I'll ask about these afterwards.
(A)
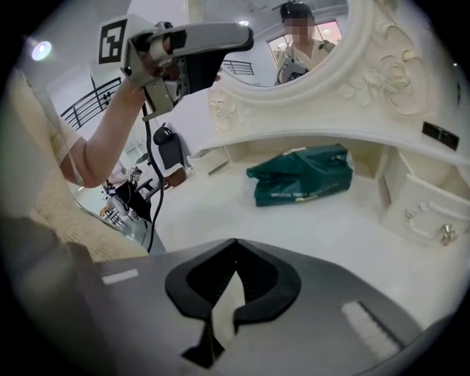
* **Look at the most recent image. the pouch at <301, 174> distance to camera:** 0.140 m.
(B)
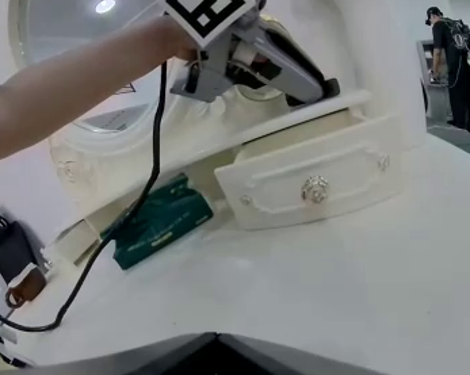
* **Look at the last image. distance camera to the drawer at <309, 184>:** 0.166 m.
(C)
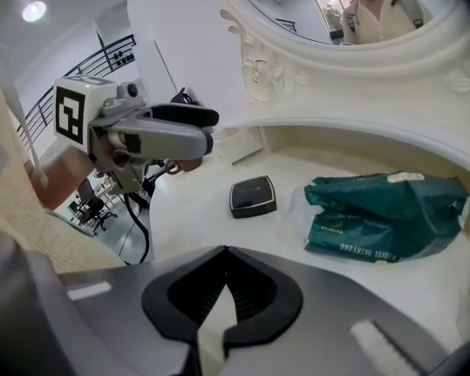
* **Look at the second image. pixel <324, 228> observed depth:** 0.175 m.
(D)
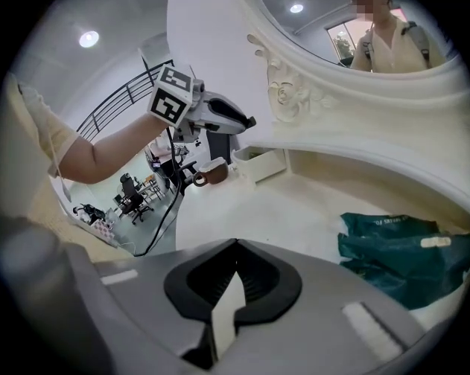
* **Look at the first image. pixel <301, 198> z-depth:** 0.147 m.
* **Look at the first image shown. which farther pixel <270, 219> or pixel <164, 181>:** Pixel <164, 181>.
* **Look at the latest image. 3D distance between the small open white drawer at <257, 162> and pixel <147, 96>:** 4.278 m.
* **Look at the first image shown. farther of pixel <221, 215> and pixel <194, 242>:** Pixel <221, 215>.
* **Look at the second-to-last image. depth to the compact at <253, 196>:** 0.184 m.
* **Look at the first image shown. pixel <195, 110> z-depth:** 0.522 m.
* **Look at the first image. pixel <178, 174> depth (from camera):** 0.413 m.
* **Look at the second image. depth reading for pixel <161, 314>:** 0.152 m.
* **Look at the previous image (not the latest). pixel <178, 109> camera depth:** 0.155 m.
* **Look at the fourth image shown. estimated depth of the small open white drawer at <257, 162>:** 0.247 m.
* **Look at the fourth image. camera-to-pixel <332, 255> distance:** 0.095 m.
